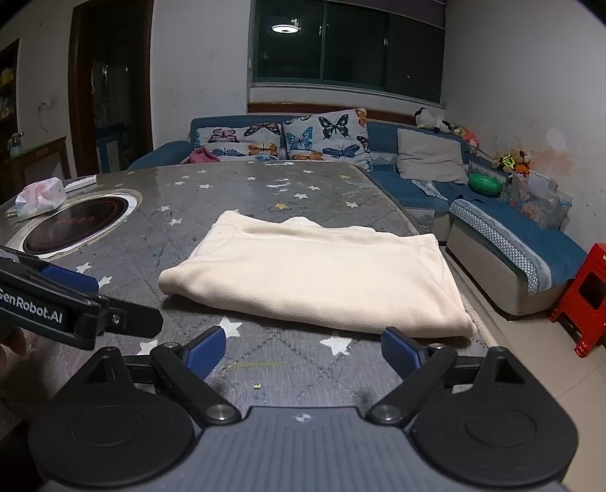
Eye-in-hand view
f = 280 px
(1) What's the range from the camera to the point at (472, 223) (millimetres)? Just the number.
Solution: 1364
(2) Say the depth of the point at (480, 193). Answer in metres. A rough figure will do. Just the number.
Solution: 1.70
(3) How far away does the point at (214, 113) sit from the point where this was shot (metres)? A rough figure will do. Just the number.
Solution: 1.89
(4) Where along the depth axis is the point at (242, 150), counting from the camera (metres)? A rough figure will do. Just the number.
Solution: 1.79
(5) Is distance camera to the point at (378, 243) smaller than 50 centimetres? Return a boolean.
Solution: True
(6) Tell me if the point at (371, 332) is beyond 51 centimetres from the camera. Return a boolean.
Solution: False
